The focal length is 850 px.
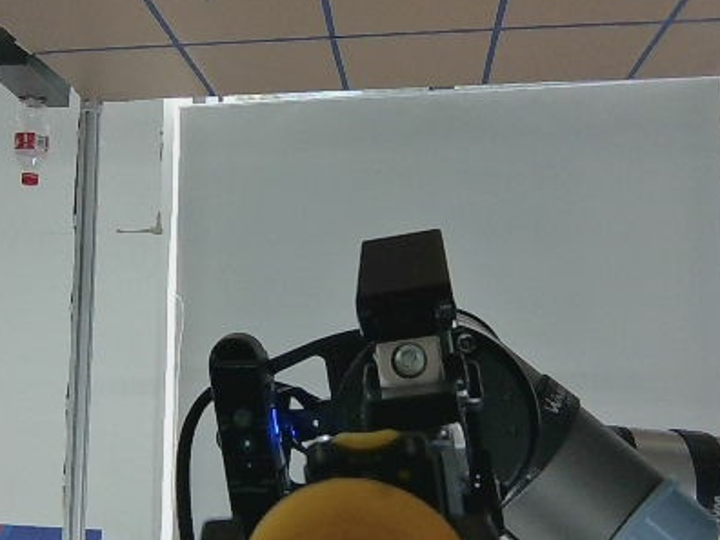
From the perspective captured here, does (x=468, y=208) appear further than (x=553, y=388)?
Yes

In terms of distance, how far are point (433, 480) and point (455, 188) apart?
241.6 centimetres

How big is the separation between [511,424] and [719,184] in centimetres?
241.8

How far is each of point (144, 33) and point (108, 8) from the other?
93mm

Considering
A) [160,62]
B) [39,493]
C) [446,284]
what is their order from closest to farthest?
[446,284], [160,62], [39,493]

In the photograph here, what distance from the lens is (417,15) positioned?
3.938 ft

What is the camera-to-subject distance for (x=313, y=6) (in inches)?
45.65

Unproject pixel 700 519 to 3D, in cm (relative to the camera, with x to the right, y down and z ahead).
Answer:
(17.2, 12.6, 44.6)

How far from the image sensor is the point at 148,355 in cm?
253.7

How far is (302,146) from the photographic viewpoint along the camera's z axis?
2.603 m

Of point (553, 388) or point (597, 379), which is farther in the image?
point (597, 379)

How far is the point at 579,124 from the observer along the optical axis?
2.558 meters

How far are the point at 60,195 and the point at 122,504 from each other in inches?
38.03

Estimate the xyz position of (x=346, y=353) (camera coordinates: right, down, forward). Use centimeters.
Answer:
(-0.6, 3.3, 33.8)

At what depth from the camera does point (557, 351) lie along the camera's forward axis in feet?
8.162

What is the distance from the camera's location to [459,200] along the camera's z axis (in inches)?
100.54

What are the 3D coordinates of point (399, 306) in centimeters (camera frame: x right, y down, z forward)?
(1.1, 1.0, 24.6)

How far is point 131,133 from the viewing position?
261.8 centimetres

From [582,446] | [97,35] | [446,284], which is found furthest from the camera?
[97,35]

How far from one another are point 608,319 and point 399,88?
1262 mm

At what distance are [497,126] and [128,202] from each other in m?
1.154

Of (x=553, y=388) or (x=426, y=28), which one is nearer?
(x=553, y=388)

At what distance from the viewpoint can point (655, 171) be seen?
2.527 meters
